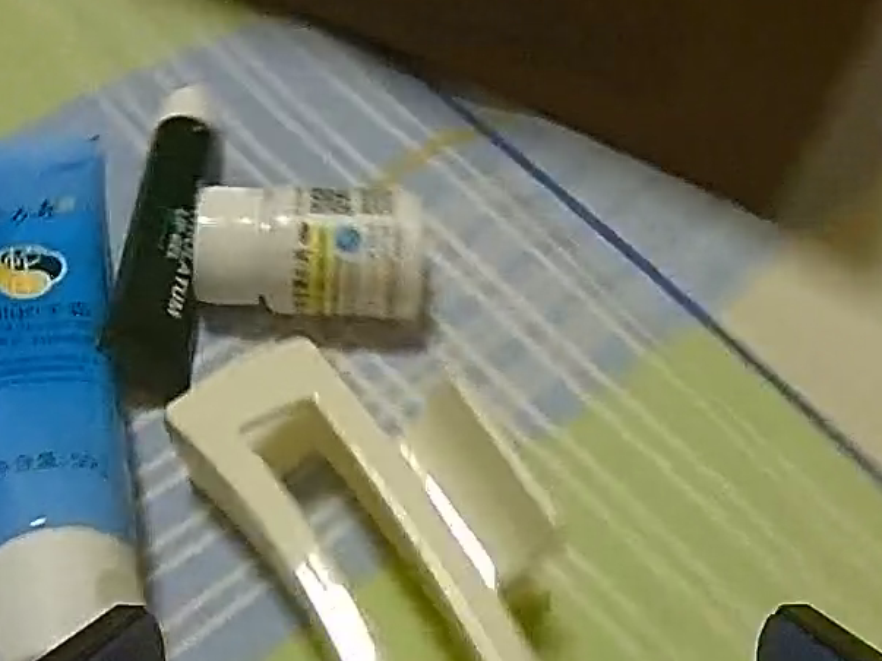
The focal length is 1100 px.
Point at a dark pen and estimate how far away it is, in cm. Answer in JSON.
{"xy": [160, 268], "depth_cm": 21.9}
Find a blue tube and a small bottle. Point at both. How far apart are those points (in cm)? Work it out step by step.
Blue tube: pixel (35, 356), depth ≈ 19.3 cm
Small bottle: pixel (321, 246), depth ≈ 21.5 cm
Difference across the image ≈ 5.6 cm
Depth difference = 21.5 − 19.3 = 2.2 cm
Straight-line distance = √(difference across the image² + depth difference²) = √(5.6² + 2.2²) = 6.0 cm
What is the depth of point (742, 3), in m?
0.22
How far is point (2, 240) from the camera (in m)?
0.22
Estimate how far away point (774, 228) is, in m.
0.26
